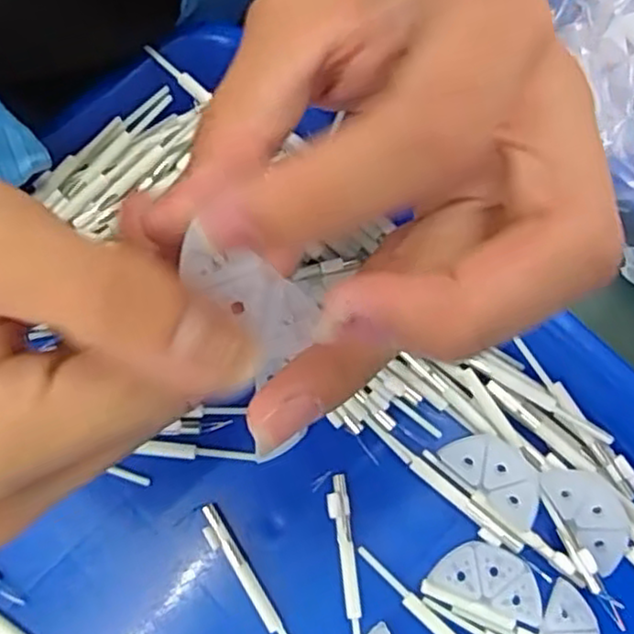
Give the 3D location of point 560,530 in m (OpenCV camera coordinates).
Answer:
(0.084, 0.074, 0.240)

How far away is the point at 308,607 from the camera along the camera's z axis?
24.0 cm

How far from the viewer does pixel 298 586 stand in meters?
0.24

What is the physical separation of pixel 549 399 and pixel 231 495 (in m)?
0.12

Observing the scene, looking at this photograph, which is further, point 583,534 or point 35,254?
point 583,534

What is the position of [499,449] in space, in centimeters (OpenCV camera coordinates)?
(6.5, 4.7, 24.5)

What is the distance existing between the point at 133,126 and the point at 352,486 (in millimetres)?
160

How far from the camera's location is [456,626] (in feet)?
0.78

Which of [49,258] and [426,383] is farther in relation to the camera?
[426,383]

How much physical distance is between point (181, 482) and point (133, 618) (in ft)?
0.15

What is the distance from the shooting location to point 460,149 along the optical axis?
4.70 inches

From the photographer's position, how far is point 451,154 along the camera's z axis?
0.392 feet

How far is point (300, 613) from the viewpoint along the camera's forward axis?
24.0 cm

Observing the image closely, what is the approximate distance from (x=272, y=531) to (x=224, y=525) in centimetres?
1.7

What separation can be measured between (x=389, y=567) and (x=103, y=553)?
101mm

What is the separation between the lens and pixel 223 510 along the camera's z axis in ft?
0.81

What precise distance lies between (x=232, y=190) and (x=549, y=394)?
0.17 m

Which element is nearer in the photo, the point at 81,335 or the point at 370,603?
the point at 81,335

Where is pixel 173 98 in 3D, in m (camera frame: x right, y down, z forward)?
(-0.056, -0.086, 0.279)

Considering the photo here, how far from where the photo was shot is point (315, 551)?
0.24m

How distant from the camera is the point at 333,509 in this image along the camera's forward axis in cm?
24.7
